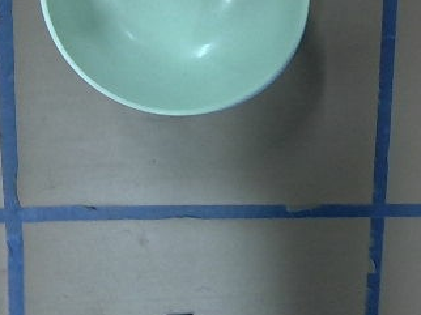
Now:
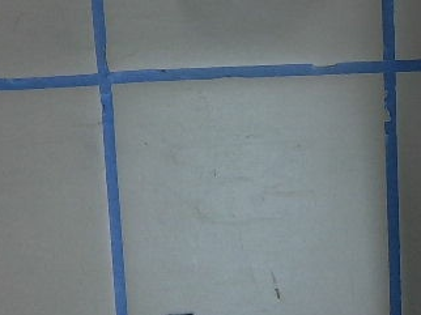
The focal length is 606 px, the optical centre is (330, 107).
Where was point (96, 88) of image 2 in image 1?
[0, 226]
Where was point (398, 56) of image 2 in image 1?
[389, 199]
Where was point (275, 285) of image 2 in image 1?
out of view
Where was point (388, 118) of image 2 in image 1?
[372, 269]
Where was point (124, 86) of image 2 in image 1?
[40, 226]
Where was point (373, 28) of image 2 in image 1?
[362, 166]
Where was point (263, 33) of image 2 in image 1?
[227, 166]
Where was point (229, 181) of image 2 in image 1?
out of view
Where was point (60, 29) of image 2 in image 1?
out of view
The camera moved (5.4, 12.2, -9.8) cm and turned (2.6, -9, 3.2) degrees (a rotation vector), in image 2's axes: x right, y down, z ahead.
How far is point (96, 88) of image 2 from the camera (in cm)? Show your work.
Same point in image 1: (0, 226)
Lens distortion: small
With the camera's turn undone = (0, 226) rotated by (-2.6, 9, -3.2) degrees = (119, 260)
Parallax in y = 260 - 88 = 172 px
Pixels from centre = 260 - 107 = 153 px
Depth = (focal length · move down - pixels from centre · move ahead) / parallax = (606 · 12.2 - 153 · (-9.8)) / 172 = (7393.2 - (-1499.4)) / 172 = 8892.6 / 172 = 51.7 cm
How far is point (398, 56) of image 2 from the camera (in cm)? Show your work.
Same point in image 1: (389, 199)
Lens distortion: small
With the camera's turn undone = (389, 199) rotated by (-2.6, 9, -3.2) degrees = (494, 224)
Parallax in y = 224 - 56 = 168 px
Pixels from centre = 224 - 107 = 117 px
Depth = (focal length · move down - pixels from centre · move ahead) / parallax = (606 · 12.2 - 117 · (-9.8)) / 168 = (7393.2 - (-1146.6)) / 168 = 8539.8 / 168 = 50.8 cm
